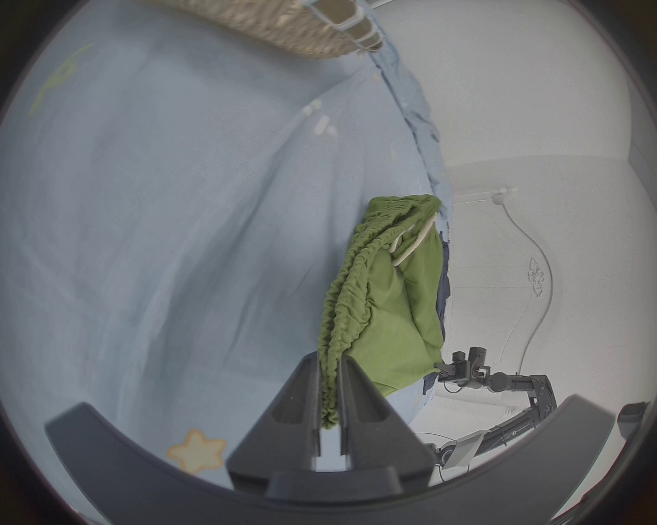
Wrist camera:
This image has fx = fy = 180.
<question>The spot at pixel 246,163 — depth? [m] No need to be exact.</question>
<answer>0.09 metres</answer>
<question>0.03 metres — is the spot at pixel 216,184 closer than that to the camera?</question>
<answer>no</answer>
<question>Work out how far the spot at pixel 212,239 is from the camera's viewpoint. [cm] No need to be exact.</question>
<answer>7 centimetres</answer>
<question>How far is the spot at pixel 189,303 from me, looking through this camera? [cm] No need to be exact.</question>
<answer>7 centimetres</answer>
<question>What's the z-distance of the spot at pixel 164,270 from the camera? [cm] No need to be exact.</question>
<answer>6 centimetres</answer>
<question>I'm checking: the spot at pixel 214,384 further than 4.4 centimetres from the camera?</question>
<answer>yes</answer>
